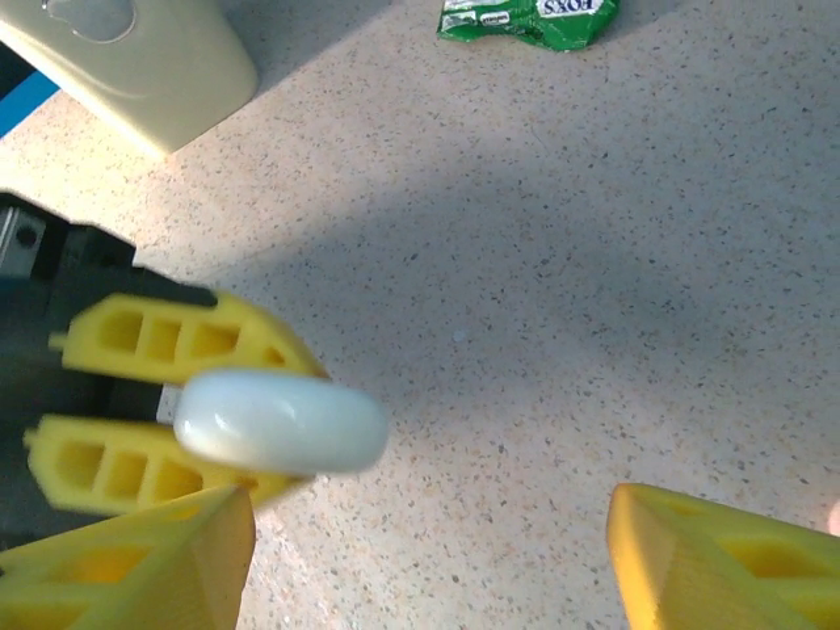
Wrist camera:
Query: Does the end effector have to travel left to line up with the beige holder at (131, 66)? Answer yes or no.
Result: yes
Query: What distance separates the beige holder at (131, 66) from the camera? A rough figure will do.
Result: about 14 in
Query: In the camera on the hand, the beige holder at (131, 66) is how much up or down from the gripper center line? A rough figure will do.
Result: 3 in up
